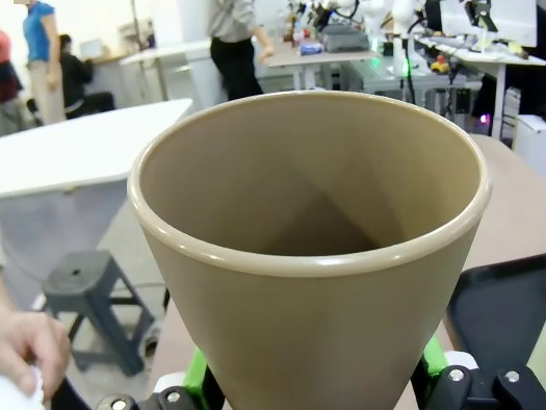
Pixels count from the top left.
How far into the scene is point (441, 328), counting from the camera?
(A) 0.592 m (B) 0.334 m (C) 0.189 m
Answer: (B) 0.334 m
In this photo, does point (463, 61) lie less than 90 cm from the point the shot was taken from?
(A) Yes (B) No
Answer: (B) No
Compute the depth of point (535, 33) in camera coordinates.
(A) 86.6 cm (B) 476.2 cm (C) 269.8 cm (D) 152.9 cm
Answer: (D) 152.9 cm
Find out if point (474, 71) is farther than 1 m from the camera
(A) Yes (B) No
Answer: (A) Yes
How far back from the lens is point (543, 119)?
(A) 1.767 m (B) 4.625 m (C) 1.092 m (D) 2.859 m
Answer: (A) 1.767 m
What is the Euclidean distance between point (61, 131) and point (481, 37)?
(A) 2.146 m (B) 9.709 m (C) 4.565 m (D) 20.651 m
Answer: (A) 2.146 m
